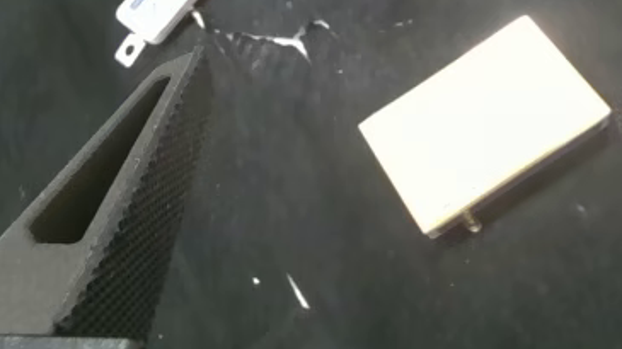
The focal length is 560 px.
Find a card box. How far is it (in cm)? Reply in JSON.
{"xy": [486, 121], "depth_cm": 25.0}
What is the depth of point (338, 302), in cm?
25.6
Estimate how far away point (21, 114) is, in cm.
35.9
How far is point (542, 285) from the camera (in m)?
0.23
